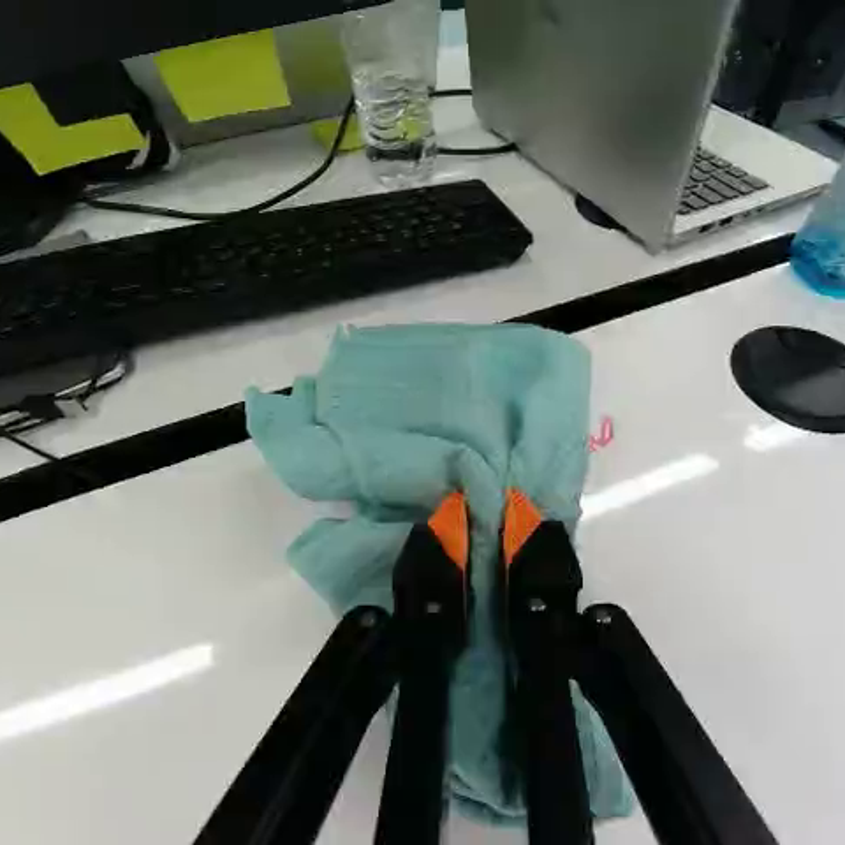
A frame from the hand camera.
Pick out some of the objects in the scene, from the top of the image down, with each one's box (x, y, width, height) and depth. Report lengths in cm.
- silver laptop: [467, 0, 367, 250]; 29.6 cm
- clear glass bottle: [342, 0, 96, 187]; 31.6 cm
- yellow sticky note: [153, 30, 137, 93]; 28.7 cm
- black keyboard: [678, 148, 91, 67]; 36.2 cm

